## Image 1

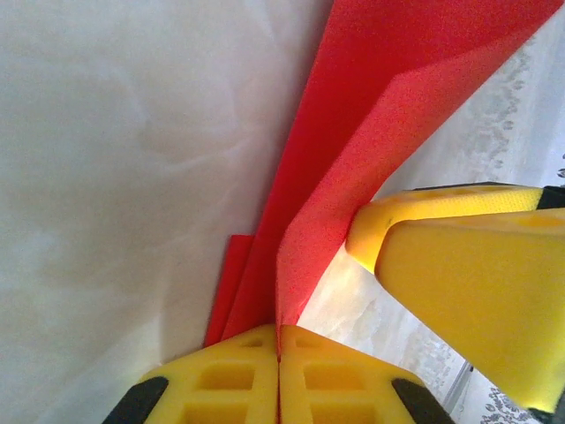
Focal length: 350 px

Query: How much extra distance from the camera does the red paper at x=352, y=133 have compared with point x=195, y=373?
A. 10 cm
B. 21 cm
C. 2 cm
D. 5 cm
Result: C.
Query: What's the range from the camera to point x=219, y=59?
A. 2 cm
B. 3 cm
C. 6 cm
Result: C.
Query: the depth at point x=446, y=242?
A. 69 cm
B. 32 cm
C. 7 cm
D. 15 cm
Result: C.
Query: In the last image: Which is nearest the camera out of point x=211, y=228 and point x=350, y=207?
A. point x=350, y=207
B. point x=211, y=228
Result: B.
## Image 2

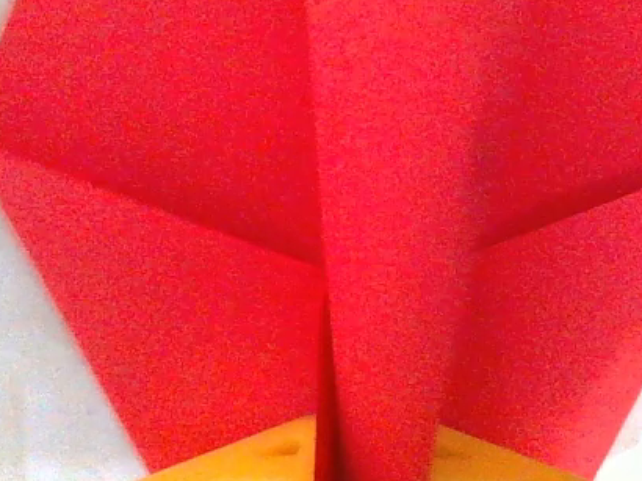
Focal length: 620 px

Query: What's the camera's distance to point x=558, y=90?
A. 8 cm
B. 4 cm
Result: A.
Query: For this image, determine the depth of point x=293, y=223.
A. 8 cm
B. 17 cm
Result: A.
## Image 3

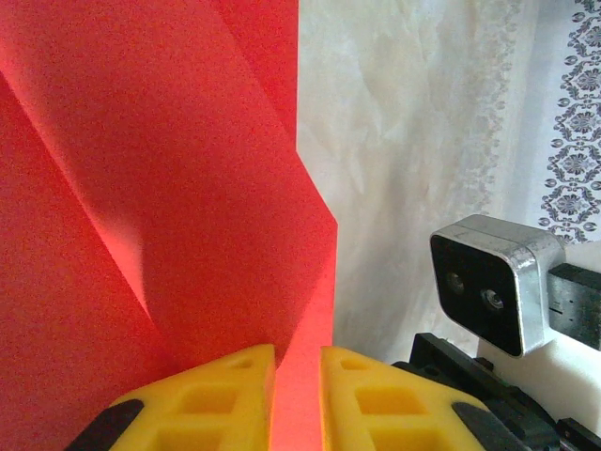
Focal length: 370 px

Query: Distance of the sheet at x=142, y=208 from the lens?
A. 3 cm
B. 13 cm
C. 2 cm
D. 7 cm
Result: D.
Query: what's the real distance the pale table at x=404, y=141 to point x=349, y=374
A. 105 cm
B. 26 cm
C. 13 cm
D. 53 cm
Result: C.
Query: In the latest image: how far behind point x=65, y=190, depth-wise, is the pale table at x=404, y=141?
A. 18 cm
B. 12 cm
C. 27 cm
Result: B.
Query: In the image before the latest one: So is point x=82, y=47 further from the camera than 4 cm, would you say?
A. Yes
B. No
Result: A.
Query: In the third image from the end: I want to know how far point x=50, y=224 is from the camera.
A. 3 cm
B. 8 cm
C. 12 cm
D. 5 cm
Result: D.
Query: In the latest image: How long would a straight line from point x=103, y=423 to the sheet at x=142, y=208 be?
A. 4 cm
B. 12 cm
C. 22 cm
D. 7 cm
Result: A.
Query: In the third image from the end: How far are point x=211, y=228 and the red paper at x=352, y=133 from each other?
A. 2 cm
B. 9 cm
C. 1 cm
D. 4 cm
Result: D.
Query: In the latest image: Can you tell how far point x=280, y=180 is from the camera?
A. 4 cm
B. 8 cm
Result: B.
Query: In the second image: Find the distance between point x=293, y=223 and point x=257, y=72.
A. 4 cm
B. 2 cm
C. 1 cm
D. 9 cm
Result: B.
